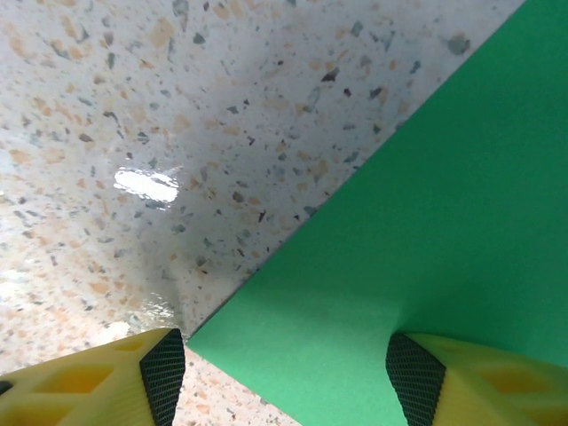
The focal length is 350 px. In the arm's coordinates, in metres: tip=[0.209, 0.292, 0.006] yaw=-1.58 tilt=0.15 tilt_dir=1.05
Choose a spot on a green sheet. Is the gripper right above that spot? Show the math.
Green sheet: at (442, 240)
Spot straight below the gripper: (290, 343)
Error right in the picture ≈ 0.034 m
Error up in the picture ≈ 0.033 m
Picture right, in the arm's axes = (cos(yaw), sin(yaw)) = (cos(-1.58), sin(-1.58)) = (-0.009, -1.000)
Picture up, in the arm's axes = (-sin(yaw), cos(yaw)) = (1.000, -0.009)
Move = error right × picture right + error up × picture up = 0.034 × (-0.009, -1.000) + 0.033 × (1.000, -0.009) = (0.033, -0.034) m
Goal = tip + move = (0.209, 0.292) + (0.033, -0.034) = (0.242, 0.258) m
Length of the move = √(0.033² + (-0.034)²) = 0.047 m
Lined up (within 0.02 m)? 0.047 ≥ 0.02, so no
